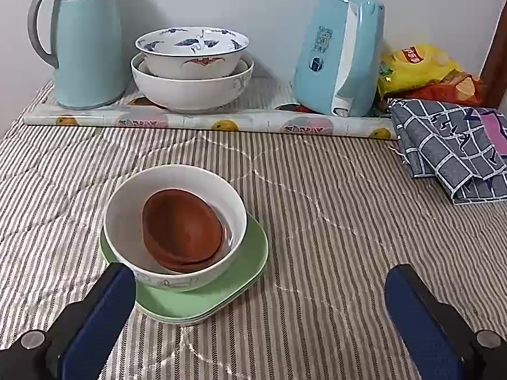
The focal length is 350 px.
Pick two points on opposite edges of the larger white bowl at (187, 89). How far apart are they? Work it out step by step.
Physical size ≈ 16.7 cm
Edge pixels: (136, 84), (248, 85)
Size in pixels = sqrt((248 - 136)^2 + (85 - 84)^2) = 112 px
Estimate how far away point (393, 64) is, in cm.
60.0
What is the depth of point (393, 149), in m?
0.523
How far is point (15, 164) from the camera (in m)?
0.402
